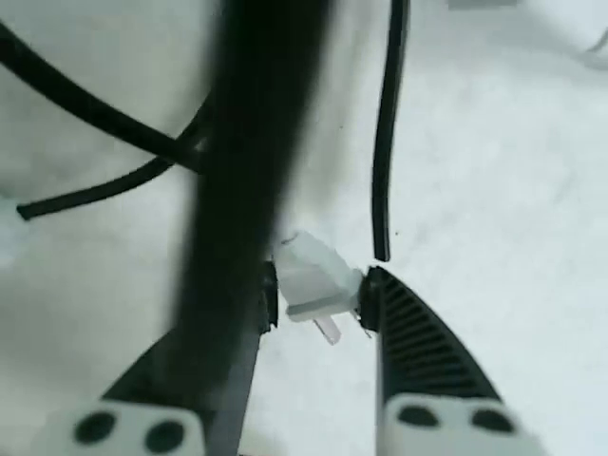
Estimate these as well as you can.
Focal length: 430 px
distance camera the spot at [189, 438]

Approximately 2.8 inches.

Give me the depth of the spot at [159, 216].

About 5.8 inches from the camera.

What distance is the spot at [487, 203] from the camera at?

I'd estimate 5.5 inches.

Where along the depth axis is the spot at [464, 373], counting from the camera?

About 3.4 inches.

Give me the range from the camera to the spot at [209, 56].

The camera is 4.7 inches from the spot at [209, 56].

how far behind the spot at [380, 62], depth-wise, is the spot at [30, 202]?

Around 1.2 inches, I think.

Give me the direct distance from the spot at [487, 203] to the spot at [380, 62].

About 2.3 inches apart.

